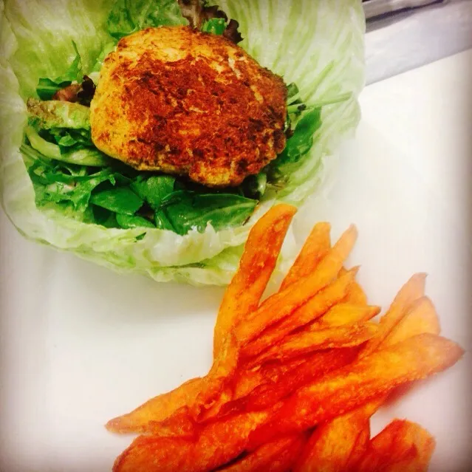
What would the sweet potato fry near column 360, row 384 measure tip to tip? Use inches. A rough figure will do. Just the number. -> 3
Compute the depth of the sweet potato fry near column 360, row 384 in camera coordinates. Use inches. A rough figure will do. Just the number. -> 12
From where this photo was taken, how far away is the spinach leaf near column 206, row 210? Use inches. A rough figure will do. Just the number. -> 14
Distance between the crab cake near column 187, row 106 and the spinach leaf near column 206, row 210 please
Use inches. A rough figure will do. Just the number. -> 2
